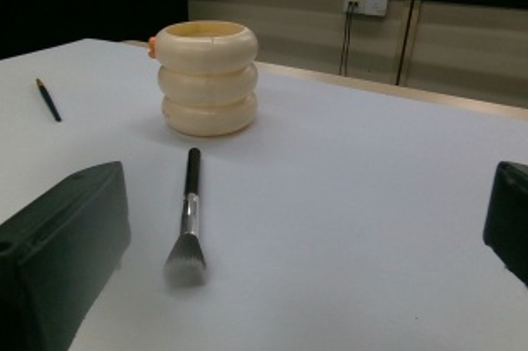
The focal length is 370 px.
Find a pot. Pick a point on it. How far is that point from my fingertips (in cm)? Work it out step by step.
Where the fingertips would meet: at (302, 169), depth ~ 11.2 cm
Pot: at (207, 78), depth ~ 33.9 cm
Ahead = object depth - fingertip depth = 33.9 - 11.2 = 22.7 cm
Right of the fingertips ~ -7.0 cm
Down from the fingertips ~ -7.2 cm
Total distance = sqrt(ahead**2 + right**2 + down**2) = sqrt(22.7**2 + (-7.0)**2 + (-7.2)**2) = 24.8 cm
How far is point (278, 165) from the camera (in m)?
0.329
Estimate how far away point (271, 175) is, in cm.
31.4
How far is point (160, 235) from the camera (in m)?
0.248
